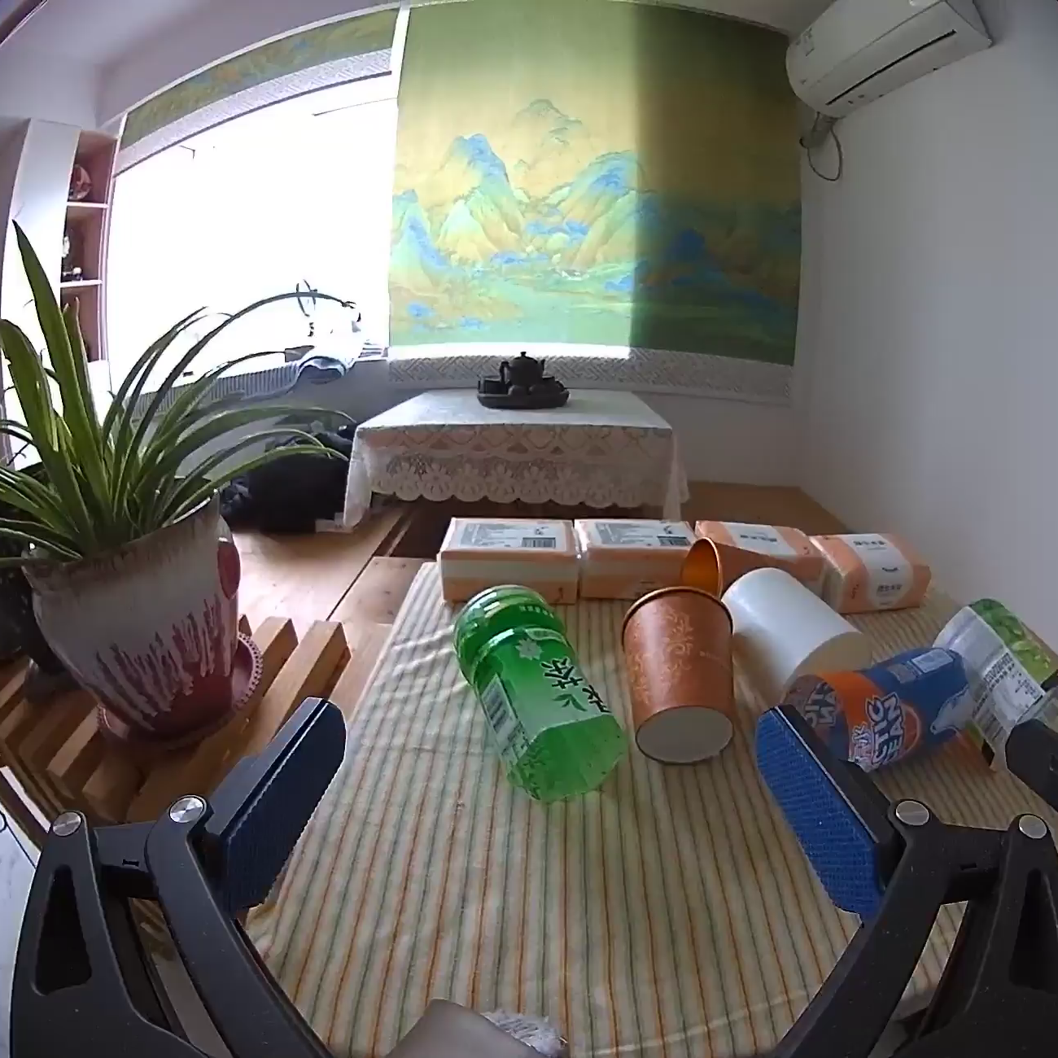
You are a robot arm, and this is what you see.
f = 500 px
Setting something down next to the smaller orange cup at (704, 566) but not between the green tea bottle at (541, 692) and the smaller orange cup at (704, 566), which side of the smaller orange cup at (704, 566) should it go, left or right?
Right.
Which half of the photo should I crop off to remove the white cup at (793, 631), right or left?
Right.
Does the smaller orange cup at (704, 566) fall short of being as far from the camera as the teapot?
Yes.
A laser rangefinder at the camera fires one pulse that strikes both the brown paper cup at (679, 676) and the teapot. Does the reflection off the brown paper cup at (679, 676) come back later?
No.
If this photo were mirrored left to right, would the potted plant end up on the right half?
Yes.
Which side edge of the image does the potted plant fail to be nearer to than the white cup at (793, 631), left or right?
Right.
